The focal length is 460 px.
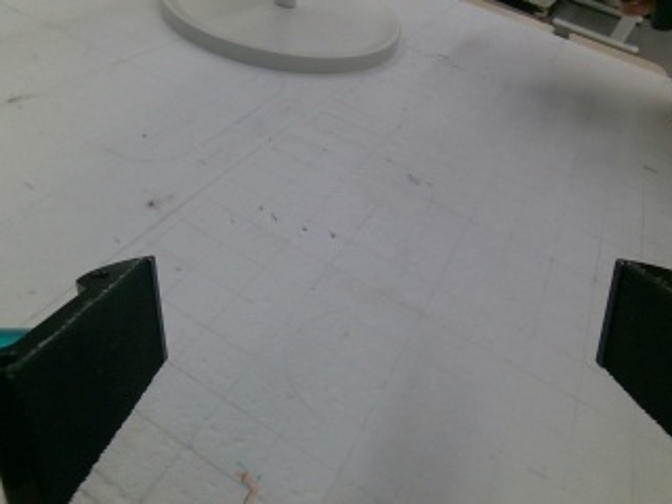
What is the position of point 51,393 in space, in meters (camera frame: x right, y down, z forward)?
(-0.039, 0.019, 0.062)

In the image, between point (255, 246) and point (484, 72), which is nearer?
point (255, 246)

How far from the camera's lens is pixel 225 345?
0.174m

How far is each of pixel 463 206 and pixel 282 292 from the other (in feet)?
0.412

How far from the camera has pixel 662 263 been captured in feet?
0.860

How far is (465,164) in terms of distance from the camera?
0.295 meters

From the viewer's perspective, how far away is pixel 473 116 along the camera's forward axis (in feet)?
1.133

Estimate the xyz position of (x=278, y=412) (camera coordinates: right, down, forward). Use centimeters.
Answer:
(-2.0, 5.7, 16.0)

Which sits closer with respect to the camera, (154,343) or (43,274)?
(154,343)

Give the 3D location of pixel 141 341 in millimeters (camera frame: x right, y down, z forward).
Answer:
(-36, 17, 85)

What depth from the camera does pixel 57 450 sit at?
63mm

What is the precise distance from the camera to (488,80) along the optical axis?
0.396m

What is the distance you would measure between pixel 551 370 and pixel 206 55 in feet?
0.994

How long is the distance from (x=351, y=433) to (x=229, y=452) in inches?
1.65

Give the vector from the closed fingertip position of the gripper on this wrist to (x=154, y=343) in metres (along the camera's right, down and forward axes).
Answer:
(-0.045, 0.011, -0.024)

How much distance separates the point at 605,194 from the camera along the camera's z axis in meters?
0.304

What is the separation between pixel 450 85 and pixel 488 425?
0.291 metres

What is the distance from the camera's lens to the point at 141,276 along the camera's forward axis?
0.281ft

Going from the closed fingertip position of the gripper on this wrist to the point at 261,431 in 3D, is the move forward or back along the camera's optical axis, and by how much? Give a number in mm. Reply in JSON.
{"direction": "forward", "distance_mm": 41}

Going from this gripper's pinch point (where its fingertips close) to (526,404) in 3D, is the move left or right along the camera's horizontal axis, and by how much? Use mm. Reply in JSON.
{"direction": "right", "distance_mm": 66}

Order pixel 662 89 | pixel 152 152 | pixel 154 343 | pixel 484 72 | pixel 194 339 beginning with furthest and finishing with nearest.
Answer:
pixel 662 89, pixel 484 72, pixel 152 152, pixel 194 339, pixel 154 343

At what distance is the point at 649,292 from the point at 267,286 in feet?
0.475

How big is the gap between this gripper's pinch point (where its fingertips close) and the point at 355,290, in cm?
9.2

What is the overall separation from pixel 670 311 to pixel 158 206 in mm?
203

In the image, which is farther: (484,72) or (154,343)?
(484,72)

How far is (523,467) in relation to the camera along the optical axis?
0.163m

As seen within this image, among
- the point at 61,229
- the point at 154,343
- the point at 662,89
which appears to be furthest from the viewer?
the point at 662,89
